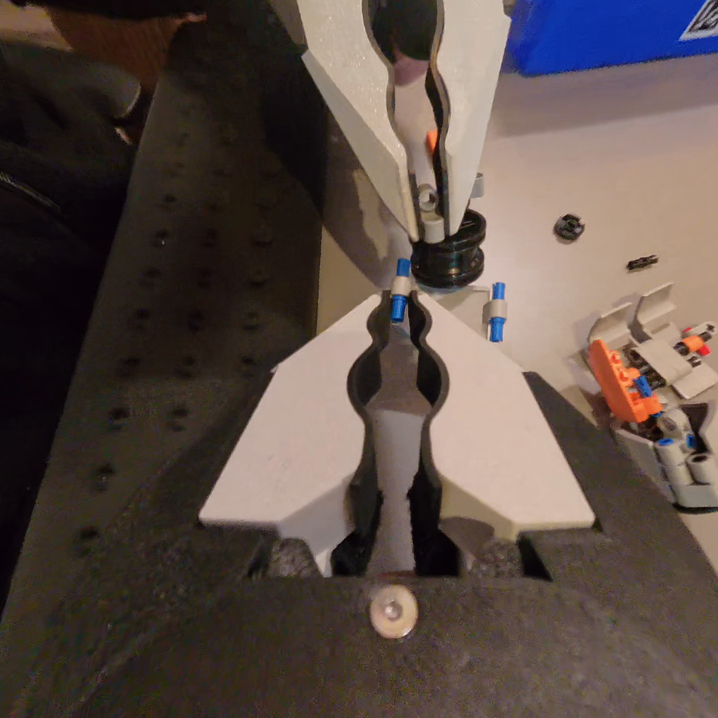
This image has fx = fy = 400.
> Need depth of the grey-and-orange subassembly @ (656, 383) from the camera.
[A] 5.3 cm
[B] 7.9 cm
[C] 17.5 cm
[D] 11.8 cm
C
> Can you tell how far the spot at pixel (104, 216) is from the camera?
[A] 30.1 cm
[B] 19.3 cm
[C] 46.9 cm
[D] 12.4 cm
B
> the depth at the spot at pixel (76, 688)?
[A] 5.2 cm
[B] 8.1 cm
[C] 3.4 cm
A
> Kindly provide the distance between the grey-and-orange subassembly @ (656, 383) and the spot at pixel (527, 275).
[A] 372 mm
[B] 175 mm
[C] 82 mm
C
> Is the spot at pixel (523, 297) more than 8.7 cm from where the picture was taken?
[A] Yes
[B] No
A
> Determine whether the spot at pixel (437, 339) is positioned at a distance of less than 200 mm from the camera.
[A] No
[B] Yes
B
